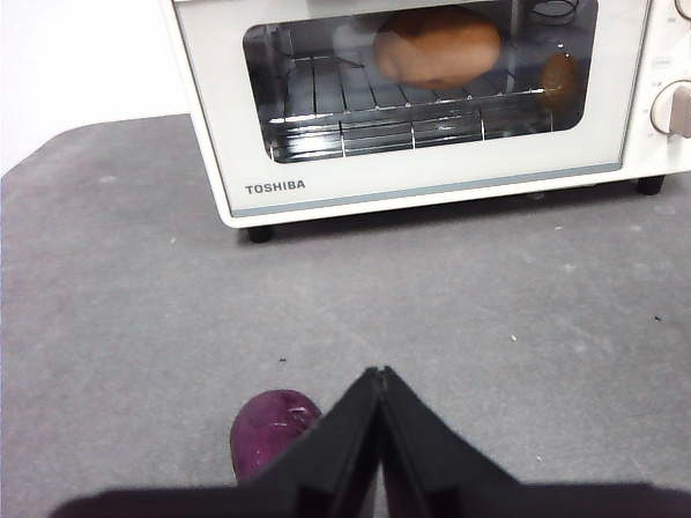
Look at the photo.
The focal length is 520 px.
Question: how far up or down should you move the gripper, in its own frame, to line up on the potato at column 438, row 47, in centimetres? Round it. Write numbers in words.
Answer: Up: nine centimetres

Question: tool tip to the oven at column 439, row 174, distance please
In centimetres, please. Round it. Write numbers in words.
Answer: Twenty-eight centimetres

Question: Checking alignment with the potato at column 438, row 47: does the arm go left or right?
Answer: Right

